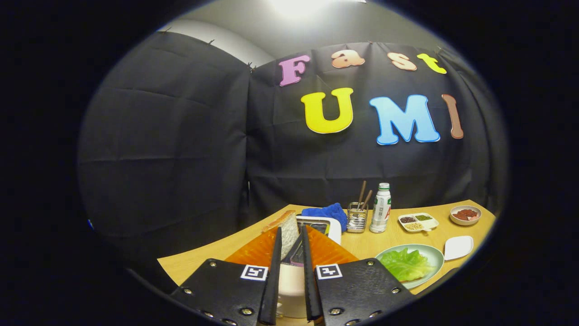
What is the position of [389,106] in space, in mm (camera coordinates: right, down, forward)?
(493, -371, 589)

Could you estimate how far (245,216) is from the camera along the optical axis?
3.500 feet

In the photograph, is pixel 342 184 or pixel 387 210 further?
pixel 342 184

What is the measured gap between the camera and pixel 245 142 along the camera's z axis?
3.485ft

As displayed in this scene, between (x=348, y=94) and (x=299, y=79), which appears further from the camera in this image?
(x=299, y=79)

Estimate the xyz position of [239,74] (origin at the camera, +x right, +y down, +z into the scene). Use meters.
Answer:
(-0.459, -0.914, 0.935)

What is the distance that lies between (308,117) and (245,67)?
88.5 cm

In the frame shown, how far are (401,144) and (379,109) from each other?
0.775 feet

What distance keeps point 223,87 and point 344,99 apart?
83.6cm

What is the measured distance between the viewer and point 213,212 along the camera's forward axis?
814mm

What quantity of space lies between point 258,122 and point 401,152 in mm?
937

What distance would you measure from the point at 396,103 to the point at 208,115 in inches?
43.22

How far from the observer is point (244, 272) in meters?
0.059

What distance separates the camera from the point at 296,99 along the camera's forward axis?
86.7cm

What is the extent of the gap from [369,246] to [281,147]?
782 mm

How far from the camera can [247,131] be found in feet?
3.526

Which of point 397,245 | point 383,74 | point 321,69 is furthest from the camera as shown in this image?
point 321,69

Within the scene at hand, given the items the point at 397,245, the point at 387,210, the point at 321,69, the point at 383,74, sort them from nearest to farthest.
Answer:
the point at 397,245
the point at 387,210
the point at 383,74
the point at 321,69

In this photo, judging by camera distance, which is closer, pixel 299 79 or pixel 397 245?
pixel 397 245

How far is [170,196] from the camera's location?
1.853 feet

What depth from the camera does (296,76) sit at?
2.831 feet

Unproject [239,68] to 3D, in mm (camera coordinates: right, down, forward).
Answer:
(-469, -993, 919)

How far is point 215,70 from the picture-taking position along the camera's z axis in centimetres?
71.5
